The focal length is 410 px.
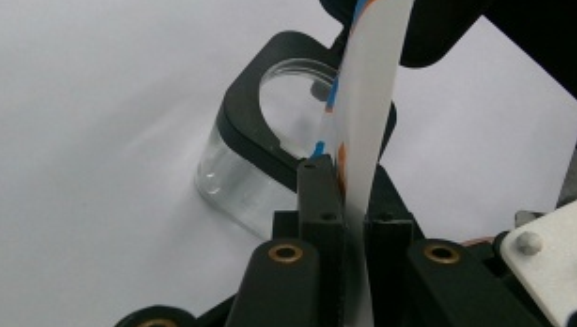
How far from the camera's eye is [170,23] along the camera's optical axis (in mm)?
286

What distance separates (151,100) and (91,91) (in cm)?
3.3

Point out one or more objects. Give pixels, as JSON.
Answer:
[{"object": "clear round container", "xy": [260, 160]}]

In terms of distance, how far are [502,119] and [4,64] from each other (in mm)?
382

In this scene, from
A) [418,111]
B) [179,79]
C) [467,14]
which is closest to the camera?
[467,14]

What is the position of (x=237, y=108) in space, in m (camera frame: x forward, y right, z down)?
(0.172, -0.021, -0.023)

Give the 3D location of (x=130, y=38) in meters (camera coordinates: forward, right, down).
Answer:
(0.269, -0.101, -0.080)

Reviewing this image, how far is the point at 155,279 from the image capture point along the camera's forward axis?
206 mm

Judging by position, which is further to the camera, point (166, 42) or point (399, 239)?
point (166, 42)

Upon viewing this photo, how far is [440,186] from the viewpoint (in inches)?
12.07

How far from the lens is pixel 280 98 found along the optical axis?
0.953 feet

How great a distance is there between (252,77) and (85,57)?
0.129 m

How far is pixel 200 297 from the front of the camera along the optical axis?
209 millimetres

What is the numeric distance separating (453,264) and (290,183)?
109 millimetres

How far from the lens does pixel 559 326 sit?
91 millimetres

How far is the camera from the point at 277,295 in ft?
0.206

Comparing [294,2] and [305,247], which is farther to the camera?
[294,2]

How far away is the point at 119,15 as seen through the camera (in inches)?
10.78
